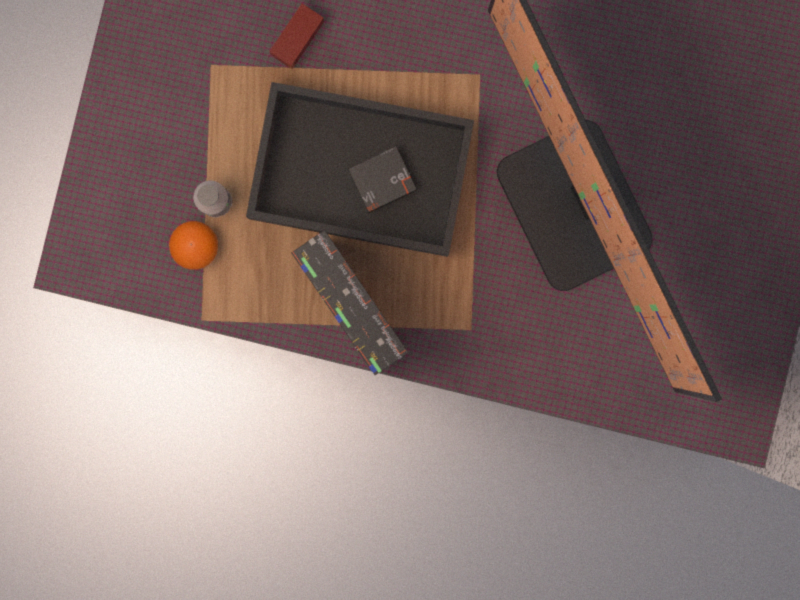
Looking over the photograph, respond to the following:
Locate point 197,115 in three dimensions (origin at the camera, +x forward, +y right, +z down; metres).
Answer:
(3.072, -0.301, -0.275)

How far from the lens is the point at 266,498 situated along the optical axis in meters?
3.676

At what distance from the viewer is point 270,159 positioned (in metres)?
3.068

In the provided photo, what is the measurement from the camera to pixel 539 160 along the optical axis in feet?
10.052

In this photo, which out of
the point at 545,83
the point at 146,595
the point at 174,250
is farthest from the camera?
the point at 146,595

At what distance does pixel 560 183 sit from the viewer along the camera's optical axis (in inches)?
120.62

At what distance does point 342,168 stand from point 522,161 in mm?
268

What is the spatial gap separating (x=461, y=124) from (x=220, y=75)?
0.373m

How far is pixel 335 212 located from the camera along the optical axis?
3.067 metres

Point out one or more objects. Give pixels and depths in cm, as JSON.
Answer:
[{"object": "block", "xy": [297, 36], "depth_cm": 302.8}, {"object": "box", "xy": [349, 302], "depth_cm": 277.8}]

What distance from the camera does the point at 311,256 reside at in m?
2.778

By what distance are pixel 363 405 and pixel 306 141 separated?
74.6 centimetres

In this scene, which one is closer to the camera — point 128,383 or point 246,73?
point 246,73

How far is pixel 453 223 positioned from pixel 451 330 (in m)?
0.173

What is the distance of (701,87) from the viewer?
307.7 cm

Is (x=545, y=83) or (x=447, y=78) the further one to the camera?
(x=447, y=78)

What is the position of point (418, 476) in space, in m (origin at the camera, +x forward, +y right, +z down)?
(3.678, 0.033, 0.315)

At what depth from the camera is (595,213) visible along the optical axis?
9.284 ft
